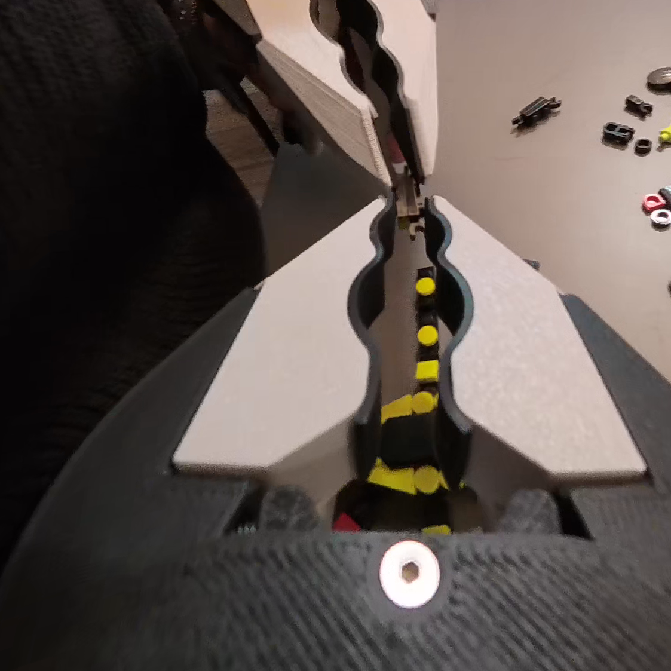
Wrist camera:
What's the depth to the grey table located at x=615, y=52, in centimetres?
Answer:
23.2 centimetres
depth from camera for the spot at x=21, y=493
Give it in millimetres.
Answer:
194 millimetres
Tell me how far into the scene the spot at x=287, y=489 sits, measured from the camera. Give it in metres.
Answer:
0.067 metres
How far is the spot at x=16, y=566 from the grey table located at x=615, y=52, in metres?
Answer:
0.318 metres
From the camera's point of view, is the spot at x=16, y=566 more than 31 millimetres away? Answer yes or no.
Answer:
yes
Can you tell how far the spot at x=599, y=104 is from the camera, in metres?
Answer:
0.220 metres
